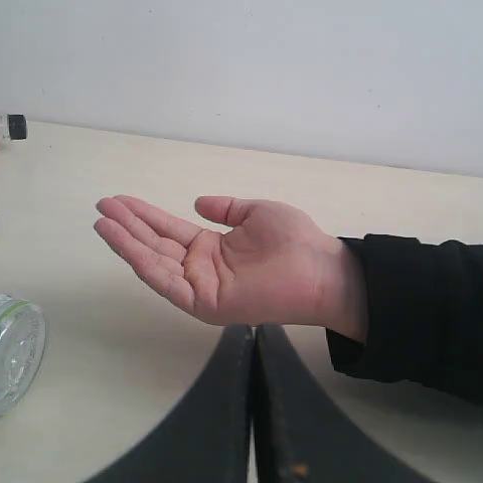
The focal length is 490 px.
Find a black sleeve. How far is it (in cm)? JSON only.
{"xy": [472, 322], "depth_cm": 25.6}
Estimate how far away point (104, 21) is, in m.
0.650
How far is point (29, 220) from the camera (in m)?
0.504
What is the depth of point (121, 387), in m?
0.337
